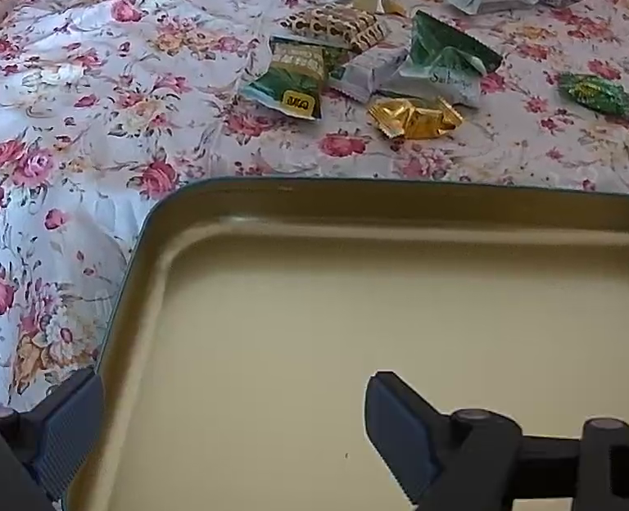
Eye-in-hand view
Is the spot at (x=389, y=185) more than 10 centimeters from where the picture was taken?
yes
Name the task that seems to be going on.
Probably sorting small wrapped snacks
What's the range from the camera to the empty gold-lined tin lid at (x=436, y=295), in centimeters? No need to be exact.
29
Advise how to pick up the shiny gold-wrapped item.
Grip it lightly so the contents aren't crushed and the wrapper doesn't tear.
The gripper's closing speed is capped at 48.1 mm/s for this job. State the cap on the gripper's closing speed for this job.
The gripper's closing speed is capped at 48.1 mm/s.
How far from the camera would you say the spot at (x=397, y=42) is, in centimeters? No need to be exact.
42
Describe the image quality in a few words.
Fairly clear, slightly soft, evenly lit
